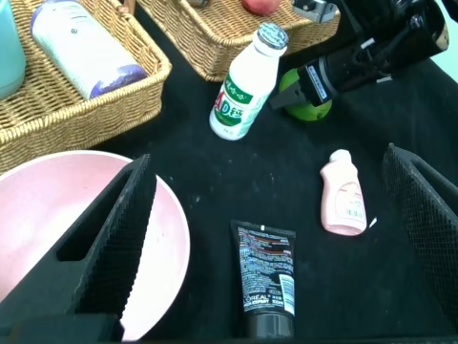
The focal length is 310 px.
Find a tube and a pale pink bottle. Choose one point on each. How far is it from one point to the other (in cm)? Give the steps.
Tube: pixel (263, 243), depth ≈ 31.8 cm
Pale pink bottle: pixel (343, 216), depth ≈ 35.4 cm
Gap in the image plane ≈ 9.7 cm
Depth gap = 35.4 − 31.8 = 3.6 cm
Straight-line distance = √(gap in the image plane² + depth gap²) = √(9.7² + 3.6²) = 10.3 cm
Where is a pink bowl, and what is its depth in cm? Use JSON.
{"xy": [22, 211], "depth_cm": 23.4}
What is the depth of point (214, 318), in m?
0.277
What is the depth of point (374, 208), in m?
0.410
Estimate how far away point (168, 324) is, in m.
0.262
